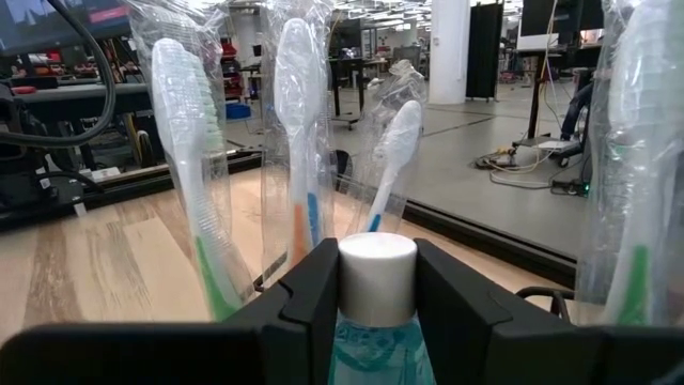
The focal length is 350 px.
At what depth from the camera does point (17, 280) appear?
1.054ft

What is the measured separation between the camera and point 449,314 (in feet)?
0.244

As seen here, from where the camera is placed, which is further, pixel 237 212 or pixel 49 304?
pixel 237 212

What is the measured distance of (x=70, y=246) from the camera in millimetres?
375

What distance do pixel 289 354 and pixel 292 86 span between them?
92 millimetres

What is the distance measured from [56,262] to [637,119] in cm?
45.6

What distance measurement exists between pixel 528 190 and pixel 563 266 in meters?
2.461

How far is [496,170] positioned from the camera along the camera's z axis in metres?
2.794

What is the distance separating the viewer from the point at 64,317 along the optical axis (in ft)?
0.890

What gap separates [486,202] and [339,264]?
7.914ft

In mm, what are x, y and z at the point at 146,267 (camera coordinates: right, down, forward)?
(-185, 71, 327)

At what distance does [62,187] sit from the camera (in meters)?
0.495

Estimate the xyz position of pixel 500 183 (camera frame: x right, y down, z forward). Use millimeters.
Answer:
(1191, -72, 2586)

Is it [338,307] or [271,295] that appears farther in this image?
[338,307]

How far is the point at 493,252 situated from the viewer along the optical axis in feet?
1.051

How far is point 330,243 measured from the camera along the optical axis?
10.1 cm
